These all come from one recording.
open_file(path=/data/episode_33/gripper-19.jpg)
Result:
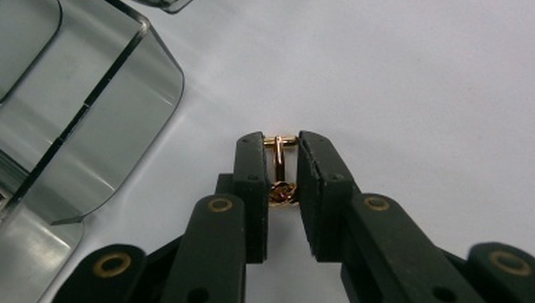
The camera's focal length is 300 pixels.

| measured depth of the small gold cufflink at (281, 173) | 9 cm. |
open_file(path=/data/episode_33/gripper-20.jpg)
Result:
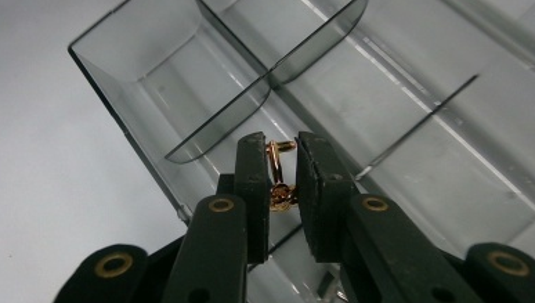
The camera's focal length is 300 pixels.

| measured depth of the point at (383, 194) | 14 cm. |
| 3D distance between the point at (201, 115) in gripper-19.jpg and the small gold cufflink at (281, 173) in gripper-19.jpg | 4 cm. |
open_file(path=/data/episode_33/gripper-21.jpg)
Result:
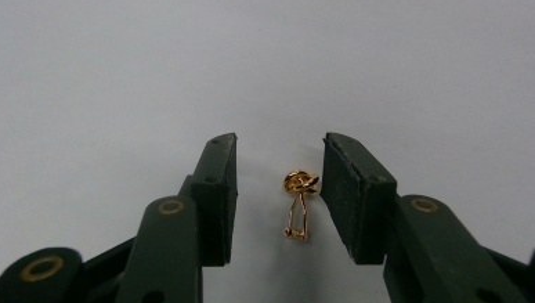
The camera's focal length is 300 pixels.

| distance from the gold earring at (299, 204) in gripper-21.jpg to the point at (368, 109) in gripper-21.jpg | 5 cm. |
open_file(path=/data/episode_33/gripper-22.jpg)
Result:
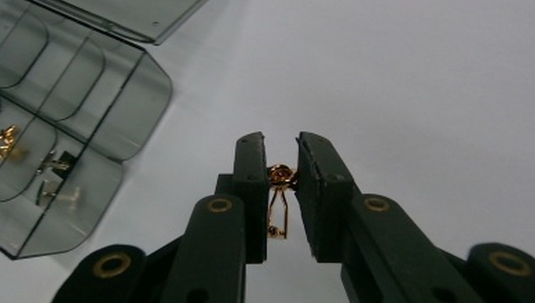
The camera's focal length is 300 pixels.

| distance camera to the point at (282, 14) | 20 cm. |
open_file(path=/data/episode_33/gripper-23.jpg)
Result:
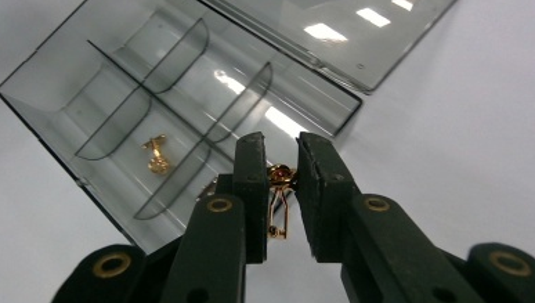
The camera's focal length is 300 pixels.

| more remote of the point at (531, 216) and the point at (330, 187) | The point at (531, 216). |
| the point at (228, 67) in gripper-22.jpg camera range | 20 cm. |
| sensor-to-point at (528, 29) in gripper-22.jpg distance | 17 cm. |
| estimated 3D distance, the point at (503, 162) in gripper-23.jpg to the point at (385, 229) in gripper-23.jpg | 15 cm. |
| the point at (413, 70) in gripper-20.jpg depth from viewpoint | 15 cm. |
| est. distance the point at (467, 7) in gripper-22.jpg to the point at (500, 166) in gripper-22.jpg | 10 cm. |
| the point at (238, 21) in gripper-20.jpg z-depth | 17 cm. |
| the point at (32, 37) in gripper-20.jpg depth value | 19 cm. |
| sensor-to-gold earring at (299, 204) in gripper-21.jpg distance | 12 cm. |
